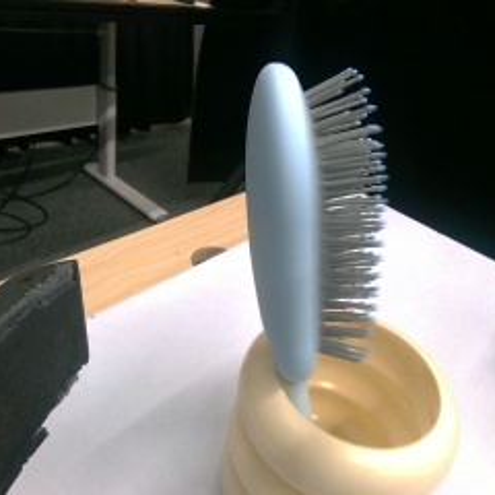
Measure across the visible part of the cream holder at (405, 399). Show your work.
Real size ~ 9.9 cm
Opposite edges: (234, 409), (454, 409)
Apparent size = 454 - 234 = 220 px
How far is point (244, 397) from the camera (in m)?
0.200
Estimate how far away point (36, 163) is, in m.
1.817
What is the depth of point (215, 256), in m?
0.427
